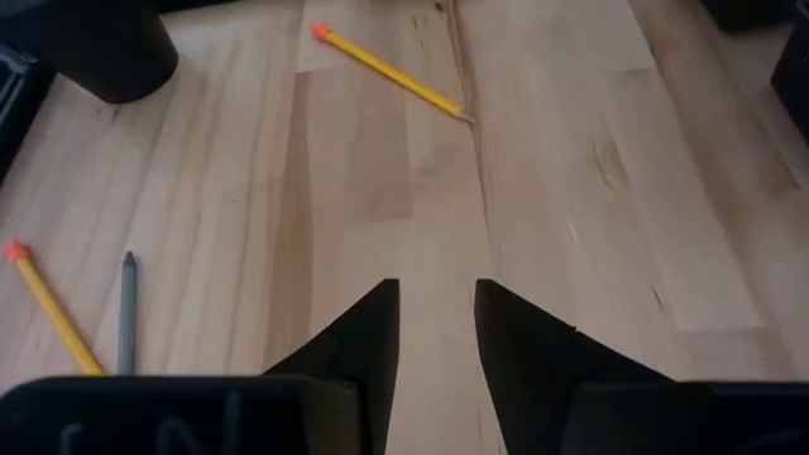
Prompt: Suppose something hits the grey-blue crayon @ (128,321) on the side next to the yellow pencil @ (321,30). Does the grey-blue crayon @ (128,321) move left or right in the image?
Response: left

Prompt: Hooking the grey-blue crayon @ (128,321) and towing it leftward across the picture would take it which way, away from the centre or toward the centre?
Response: away from the centre

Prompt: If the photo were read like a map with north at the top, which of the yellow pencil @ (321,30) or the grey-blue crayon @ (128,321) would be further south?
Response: the grey-blue crayon

